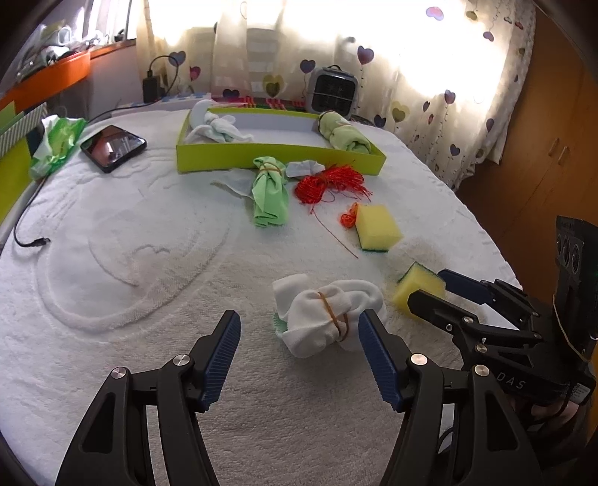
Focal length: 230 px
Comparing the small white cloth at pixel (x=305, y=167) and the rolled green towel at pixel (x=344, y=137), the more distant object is the rolled green towel.
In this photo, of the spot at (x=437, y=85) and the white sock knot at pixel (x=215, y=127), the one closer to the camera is the white sock knot at pixel (x=215, y=127).
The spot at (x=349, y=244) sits 8.4 inches from the camera.
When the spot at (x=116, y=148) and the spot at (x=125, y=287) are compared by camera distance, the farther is the spot at (x=116, y=148).
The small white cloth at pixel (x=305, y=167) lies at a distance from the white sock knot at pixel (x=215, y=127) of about 5.1 inches.
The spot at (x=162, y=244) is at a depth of 6.6 inches.
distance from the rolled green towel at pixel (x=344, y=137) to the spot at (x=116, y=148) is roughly 13.2 inches
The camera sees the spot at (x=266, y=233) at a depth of 7.9 inches.
